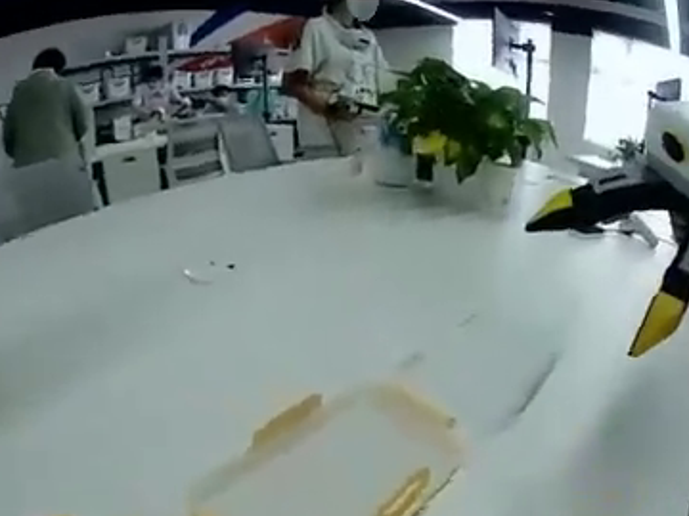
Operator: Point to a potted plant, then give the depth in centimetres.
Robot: (462, 117), 77.9 centimetres
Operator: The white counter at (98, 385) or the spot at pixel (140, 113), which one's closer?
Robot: the white counter at (98, 385)
